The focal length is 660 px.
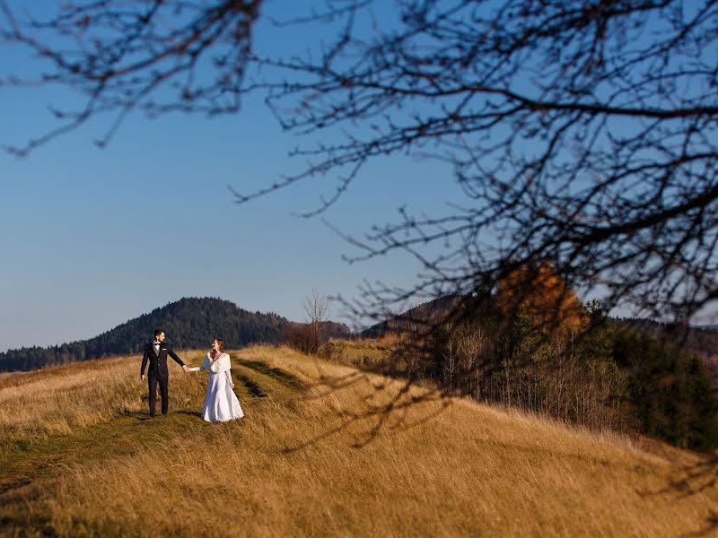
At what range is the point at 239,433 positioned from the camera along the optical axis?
12710mm

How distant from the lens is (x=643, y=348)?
15.4 ft

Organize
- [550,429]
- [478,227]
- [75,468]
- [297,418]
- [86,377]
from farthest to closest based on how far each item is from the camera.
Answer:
[86,377] > [550,429] > [297,418] > [75,468] > [478,227]

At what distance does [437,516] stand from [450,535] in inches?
32.1

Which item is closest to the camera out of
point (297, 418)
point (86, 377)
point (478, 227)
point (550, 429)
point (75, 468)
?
point (478, 227)

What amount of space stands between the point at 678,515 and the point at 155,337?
12.8m

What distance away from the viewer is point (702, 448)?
221 inches

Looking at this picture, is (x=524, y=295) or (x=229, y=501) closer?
(x=524, y=295)

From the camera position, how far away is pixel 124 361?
153ft

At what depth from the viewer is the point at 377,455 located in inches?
449

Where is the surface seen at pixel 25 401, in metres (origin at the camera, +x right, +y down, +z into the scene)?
(-11.70, 4.65, 23.48)

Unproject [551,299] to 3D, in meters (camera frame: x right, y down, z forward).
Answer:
(1.19, 0.19, 4.06)

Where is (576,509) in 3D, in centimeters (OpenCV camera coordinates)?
(282, 312, 853)

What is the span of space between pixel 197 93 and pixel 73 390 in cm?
2613

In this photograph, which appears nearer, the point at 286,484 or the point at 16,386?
the point at 286,484

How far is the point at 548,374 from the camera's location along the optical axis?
469cm

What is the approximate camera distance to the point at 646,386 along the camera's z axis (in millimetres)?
5711

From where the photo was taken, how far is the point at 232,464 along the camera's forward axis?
10.3 m

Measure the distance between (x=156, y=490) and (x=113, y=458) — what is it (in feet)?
8.88

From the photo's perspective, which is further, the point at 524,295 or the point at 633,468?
the point at 633,468

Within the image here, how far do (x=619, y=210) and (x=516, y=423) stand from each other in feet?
47.6

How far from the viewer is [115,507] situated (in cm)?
776

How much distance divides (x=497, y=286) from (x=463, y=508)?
225 inches
